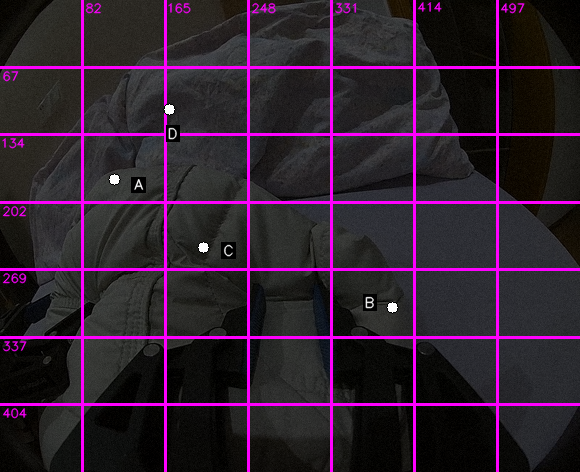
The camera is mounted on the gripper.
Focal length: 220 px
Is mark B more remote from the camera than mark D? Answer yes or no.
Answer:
No
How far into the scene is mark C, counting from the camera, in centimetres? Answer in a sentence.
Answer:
From where the picture was taken, mark C is about 11.8 cm away.
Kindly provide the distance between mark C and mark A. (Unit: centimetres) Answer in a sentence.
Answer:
Mark A lies at a distance from mark C of about 10.5 cm.
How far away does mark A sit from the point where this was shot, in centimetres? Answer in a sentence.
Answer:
Seen from the camera, mark A lies at a depth of 13.3 cm.
